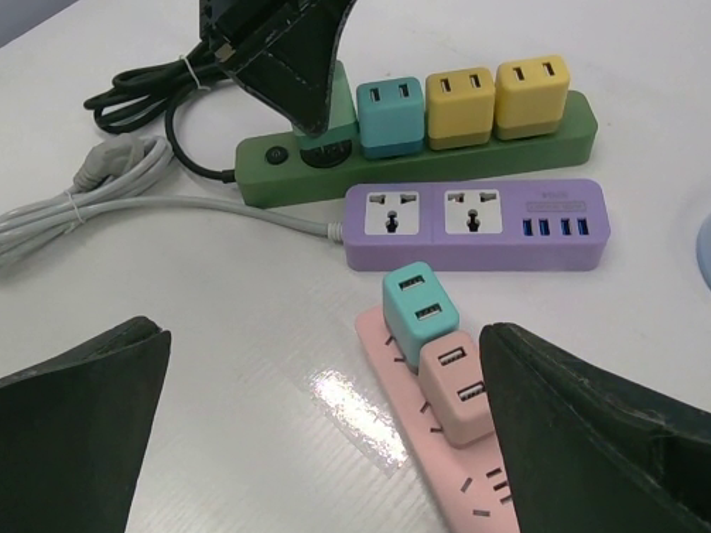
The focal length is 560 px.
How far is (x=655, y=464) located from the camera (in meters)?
0.072

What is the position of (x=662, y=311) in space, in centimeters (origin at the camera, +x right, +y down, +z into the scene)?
(17.7, 2.6, 32.6)

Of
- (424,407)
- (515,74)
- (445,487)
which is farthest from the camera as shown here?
(515,74)

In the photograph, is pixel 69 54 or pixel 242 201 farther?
pixel 69 54

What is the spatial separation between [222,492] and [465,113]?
0.858ft

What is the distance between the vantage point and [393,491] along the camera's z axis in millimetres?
289

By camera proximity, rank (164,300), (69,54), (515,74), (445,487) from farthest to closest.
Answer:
(69,54) → (164,300) → (515,74) → (445,487)

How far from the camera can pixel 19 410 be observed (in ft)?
0.271

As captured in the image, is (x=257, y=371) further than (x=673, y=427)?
Yes

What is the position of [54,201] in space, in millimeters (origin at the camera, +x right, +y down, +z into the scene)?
(-222, -48, 398)

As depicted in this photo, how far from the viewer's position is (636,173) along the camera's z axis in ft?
1.250

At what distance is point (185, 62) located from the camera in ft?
1.496

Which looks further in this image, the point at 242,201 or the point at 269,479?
the point at 242,201

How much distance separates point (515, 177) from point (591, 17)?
0.195m

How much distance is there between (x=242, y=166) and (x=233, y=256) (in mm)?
65

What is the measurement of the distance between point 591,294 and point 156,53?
0.443 metres

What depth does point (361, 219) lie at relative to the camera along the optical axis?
1.143ft

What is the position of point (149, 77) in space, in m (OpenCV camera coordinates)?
(-0.171, -0.157, 0.450)

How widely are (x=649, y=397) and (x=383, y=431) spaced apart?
226 mm

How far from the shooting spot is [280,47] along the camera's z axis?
28.8cm

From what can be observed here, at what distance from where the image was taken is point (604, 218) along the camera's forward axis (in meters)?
0.329

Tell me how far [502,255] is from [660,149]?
153mm

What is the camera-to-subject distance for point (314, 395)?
322mm
